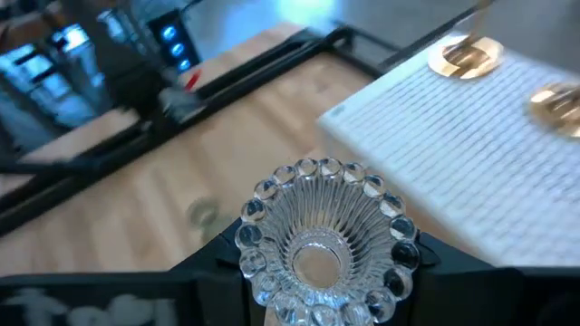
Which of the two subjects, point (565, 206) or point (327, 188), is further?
point (565, 206)

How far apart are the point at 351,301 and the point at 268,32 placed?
29.79 inches

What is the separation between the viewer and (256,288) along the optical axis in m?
0.06

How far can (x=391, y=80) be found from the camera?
0.34 metres

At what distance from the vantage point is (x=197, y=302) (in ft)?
0.12

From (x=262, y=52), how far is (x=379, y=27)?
185.9cm

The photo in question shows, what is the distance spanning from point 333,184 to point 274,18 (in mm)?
2811

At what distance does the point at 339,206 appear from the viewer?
0.08m

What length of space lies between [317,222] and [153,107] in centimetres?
50.0

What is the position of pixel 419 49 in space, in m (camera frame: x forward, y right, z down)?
(1.952, 0.875, -0.738)

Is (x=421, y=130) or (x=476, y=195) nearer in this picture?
(x=476, y=195)

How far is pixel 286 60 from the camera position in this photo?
2.020 ft

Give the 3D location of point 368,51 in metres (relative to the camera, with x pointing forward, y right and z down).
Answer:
(2.047, 0.560, -0.759)

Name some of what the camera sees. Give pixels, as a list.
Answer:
- clear ribbed glass holder (319, 236)

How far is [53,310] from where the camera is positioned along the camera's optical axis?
33 millimetres

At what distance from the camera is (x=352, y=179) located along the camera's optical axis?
0.07m

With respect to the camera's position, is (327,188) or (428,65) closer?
(327,188)

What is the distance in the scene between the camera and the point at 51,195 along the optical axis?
49.0 cm
